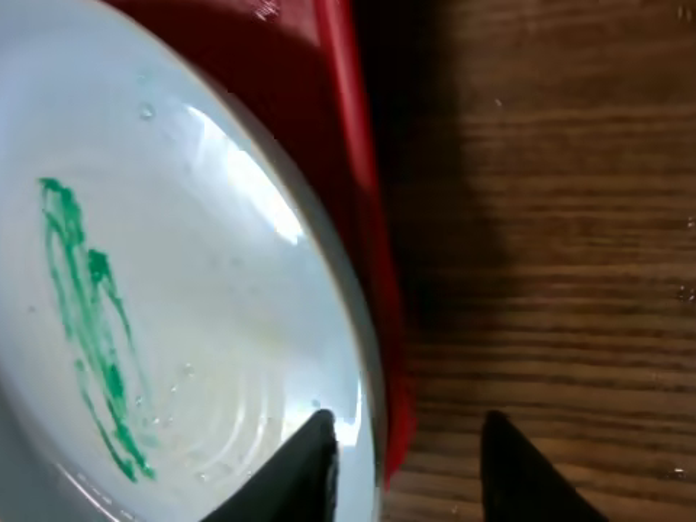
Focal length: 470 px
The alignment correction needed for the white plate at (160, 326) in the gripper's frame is 6.7 cm to the left and 0.2 cm up.
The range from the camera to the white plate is 12.6 cm.
